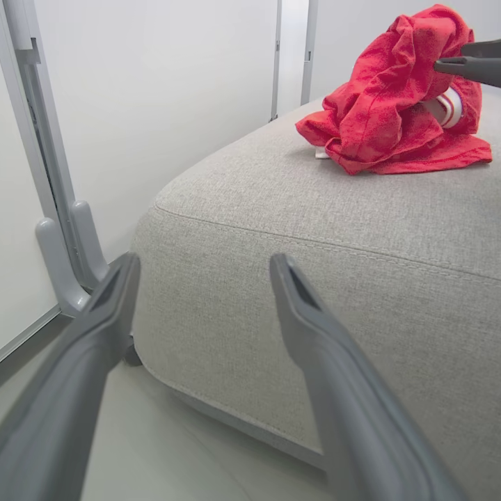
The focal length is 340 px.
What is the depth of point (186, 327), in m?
0.352
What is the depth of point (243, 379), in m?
0.342
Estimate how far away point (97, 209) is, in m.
0.671
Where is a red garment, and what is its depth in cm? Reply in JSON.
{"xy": [389, 104], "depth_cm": 29.6}
